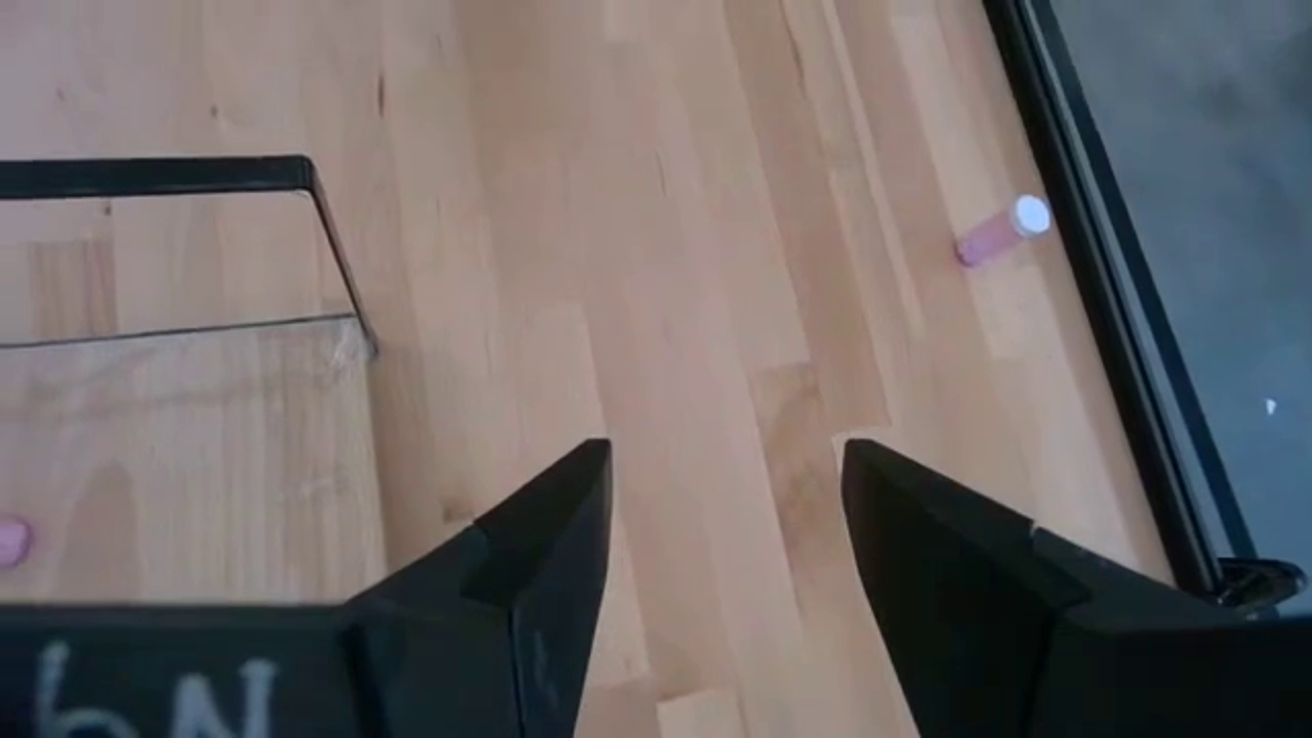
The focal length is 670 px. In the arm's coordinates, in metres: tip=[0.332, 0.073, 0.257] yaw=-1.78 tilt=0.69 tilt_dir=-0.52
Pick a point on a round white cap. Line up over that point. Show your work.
Round white cap: at (1032, 216)
Where the gripper would land: (552, 538)
Error right in the picture ≈ 0.293 m
Error up in the picture ≈ 0.201 m
Picture right, in the arm's axes = (cos(yaw), sin(yaw)) = (cos(-1.78), sin(-1.78)) = (-0.208, -0.978)
Picture up, in the arm's axes = (-sin(yaw), cos(yaw)) = (0.978, -0.208)
Move = error right * picture right + error up * picture up = 0.293 * (-0.208, -0.978) + 0.201 * (0.978, -0.208) = (0.136, -0.328) m
Target = tip + move = (0.332, 0.073) + (0.136, -0.328) = (0.468, -0.255) m
Length of the move = sqrt(0.136^2 + (-0.328)^2) = 0.355 m
Lined up before the move (within 0.02 m)? 0.355 >= 0.02, so no
